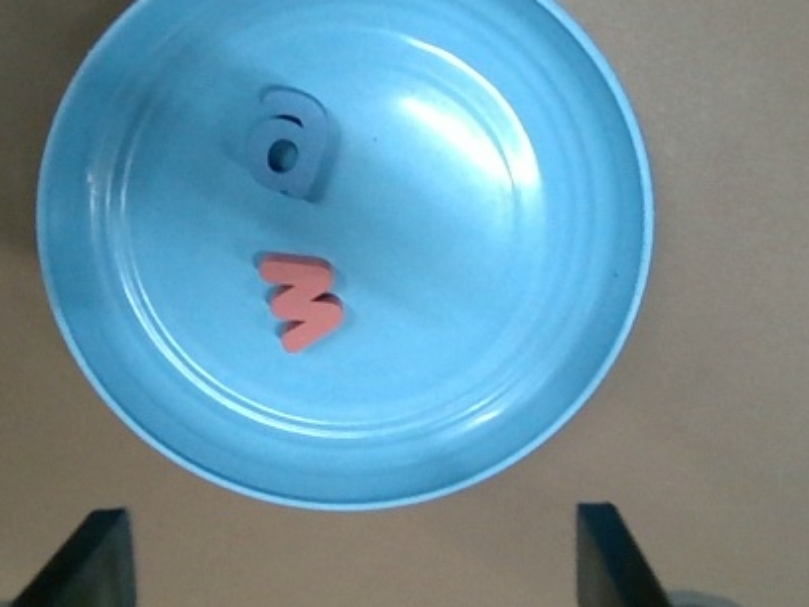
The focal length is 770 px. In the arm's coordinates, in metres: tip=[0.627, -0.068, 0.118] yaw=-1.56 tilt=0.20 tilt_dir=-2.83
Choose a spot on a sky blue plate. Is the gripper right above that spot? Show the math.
Sky blue plate: at (449, 129)
Spot straight below the gripper: (352, 307)
Gap right in the image ≈ 0.034 m
Gap up in the image ≈ 0.063 m
Image right, in the arm's axes = (cos(yaw), sin(yaw)) = (cos(-1.56), sin(-1.56)) = (0.011, -1.000)
Image up, in the arm's axes = (-sin(yaw), cos(yaw)) = (1.000, 0.011)
Move = gap right * image right + gap up * image up = 0.034 * (0.011, -1.000) + 0.063 * (1.000, 0.011) = (0.063, -0.033) m
Target = tip + move = (0.627, -0.068) + (0.063, -0.033) = (0.690, -0.101) m
Distance to move = sqrt(0.063^2 + (-0.033)^2) = 0.071 m
Lined up (within 0.02 m)? 0.071 >= 0.02, so no
